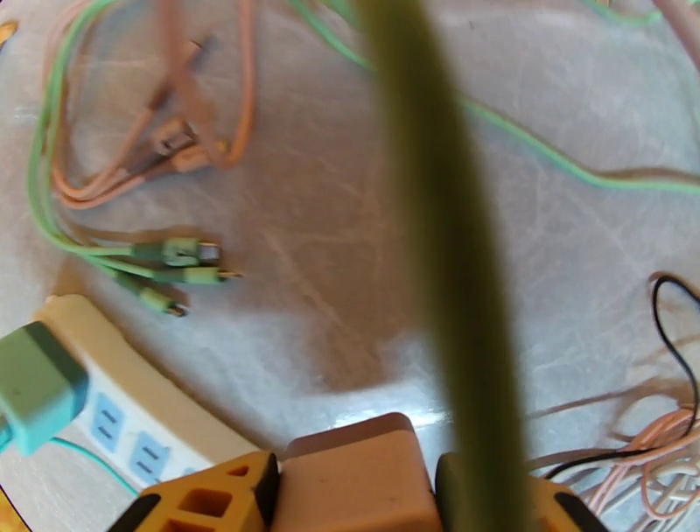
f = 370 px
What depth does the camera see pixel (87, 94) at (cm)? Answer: It's about 12.1 centimeters away.
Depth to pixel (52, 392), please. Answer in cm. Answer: Maybe 9.5 centimeters.
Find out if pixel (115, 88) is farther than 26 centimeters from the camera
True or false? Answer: false
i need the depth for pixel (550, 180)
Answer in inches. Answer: Its depth is about 4.5 inches.
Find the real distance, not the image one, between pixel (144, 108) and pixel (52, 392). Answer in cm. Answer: My estimate is 11.9 centimeters.
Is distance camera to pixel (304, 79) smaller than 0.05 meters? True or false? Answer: false
